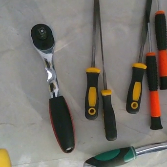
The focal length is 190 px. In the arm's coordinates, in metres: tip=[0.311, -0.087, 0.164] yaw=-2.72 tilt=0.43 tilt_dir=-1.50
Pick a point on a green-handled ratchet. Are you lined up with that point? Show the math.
Green-handled ratchet: at (147, 147)
Going straight down, the gripper lands at: (88, 111)
Error right in the image ~ 0.076 m
Error up in the image ~ -0.051 m
Image right, in the arm's axes = (cos(yaw), sin(yaw)) = (cos(-2.72), sin(-2.72)) = (-0.912, -0.409)
Image up, in the arm's axes = (-sin(yaw), cos(yaw)) = (0.409, -0.912)
Move = error right * image right + error up * image up = 0.076 * (-0.912, -0.409) + (-0.051) * (0.409, -0.912) = (-0.090, 0.015) m
New position = tip + move = (0.311, -0.087) + (-0.090, 0.015) = (0.221, -0.072) m
Distance to move = sqrt((-0.090)**2 + 0.015**2) = 0.091 m
Lined up (within 0.02 m)? 0.091 >= 0.02, so no
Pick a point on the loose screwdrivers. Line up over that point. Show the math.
Loose screwdrivers: at (161, 52)
Going straight down, the gripper lands at: (88, 111)
Error right in the image ~ 0.090 m
Error up in the image ~ 0.069 m
Image right, in the arm's axes = (cos(yaw), sin(yaw)) = (cos(-2.72), sin(-2.72)) = (-0.912, -0.409)
Image up, in the arm's axes = (-sin(yaw), cos(yaw)) = (0.409, -0.912)
Move = error right * image right + error up * image up = 0.090 * (-0.912, -0.409) + 0.069 * (0.409, -0.912) = (-0.054, -0.100) m
New position = tip + move = (0.311, -0.087) + (-0.054, -0.100) = (0.257, -0.187) m
Distance to move = sqrt((-0.054)**2 + (-0.100)**2) = 0.114 m
Lined up to begin with (within 0.02 m)? 0.114 >= 0.02, so no
